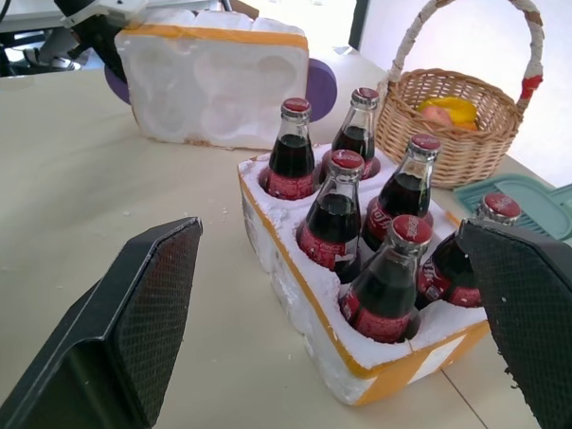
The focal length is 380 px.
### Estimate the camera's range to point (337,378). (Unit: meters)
0.295 m

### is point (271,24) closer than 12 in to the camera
No

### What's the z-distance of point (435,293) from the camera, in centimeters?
31.1 cm

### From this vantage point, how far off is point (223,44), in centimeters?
47.6 cm

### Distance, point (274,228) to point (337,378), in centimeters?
13.5 cm

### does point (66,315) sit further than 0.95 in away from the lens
Yes

